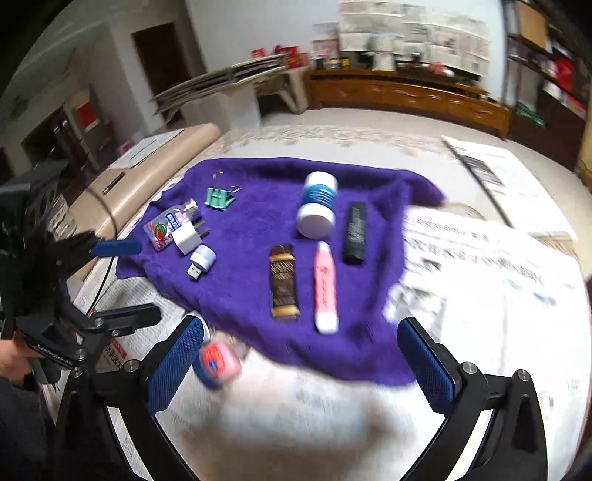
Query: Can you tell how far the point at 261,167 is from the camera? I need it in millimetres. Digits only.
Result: 313
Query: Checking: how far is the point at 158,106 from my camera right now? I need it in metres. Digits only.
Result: 1.217
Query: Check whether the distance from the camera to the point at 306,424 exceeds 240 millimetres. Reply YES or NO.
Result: NO
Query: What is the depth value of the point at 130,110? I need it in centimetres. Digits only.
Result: 225.5
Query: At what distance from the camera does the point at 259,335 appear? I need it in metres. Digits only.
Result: 0.156
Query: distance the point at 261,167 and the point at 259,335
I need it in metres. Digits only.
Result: 0.243
